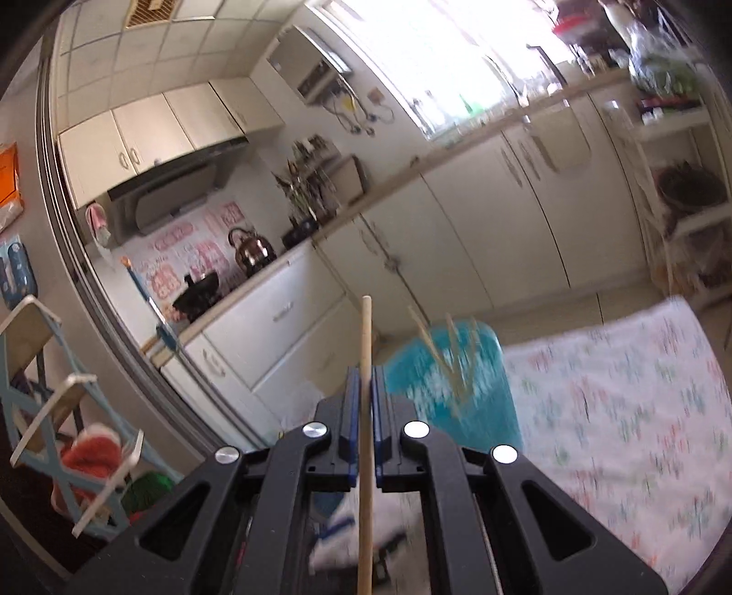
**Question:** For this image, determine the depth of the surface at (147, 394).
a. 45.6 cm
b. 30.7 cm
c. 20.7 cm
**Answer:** a

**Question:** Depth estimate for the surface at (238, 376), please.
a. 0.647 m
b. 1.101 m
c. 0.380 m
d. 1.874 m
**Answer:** b

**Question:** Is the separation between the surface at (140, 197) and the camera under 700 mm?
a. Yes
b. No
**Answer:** b

